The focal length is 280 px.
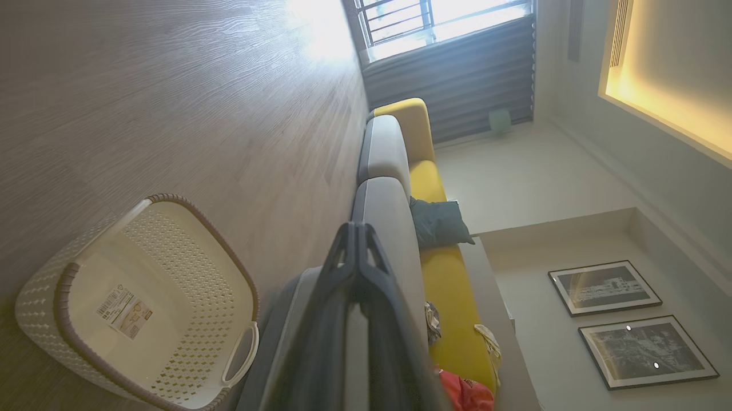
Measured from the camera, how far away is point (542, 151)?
10.074ft

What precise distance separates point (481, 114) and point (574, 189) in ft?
5.044

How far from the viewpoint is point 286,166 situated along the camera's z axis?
107.0cm

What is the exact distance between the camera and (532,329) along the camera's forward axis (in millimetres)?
1936

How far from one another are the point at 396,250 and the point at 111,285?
107.3 centimetres

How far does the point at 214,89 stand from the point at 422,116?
2.394m

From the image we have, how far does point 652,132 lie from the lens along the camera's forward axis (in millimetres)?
2104

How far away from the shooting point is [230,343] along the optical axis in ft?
1.597

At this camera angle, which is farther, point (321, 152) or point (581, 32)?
point (581, 32)

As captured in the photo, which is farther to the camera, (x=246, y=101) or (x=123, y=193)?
(x=246, y=101)

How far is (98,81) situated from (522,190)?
2.983 meters

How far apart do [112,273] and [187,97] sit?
42.1 centimetres

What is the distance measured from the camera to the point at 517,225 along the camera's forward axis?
236.4cm

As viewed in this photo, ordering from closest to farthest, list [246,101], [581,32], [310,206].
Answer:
1. [246,101]
2. [310,206]
3. [581,32]

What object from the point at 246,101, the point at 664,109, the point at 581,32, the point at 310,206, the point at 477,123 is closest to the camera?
the point at 246,101

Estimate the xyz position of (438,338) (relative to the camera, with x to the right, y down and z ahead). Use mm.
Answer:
(380, 723, 1425)

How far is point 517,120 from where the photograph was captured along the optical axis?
3.613m

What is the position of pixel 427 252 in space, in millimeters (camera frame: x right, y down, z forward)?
(439, 379, 1942)

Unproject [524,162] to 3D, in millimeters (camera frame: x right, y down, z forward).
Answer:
(1728, -375, 2999)

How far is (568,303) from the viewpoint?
78.70 inches

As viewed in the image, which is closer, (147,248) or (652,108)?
(147,248)

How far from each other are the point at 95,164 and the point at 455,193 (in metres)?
2.830

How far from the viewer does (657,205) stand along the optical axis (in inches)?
83.46
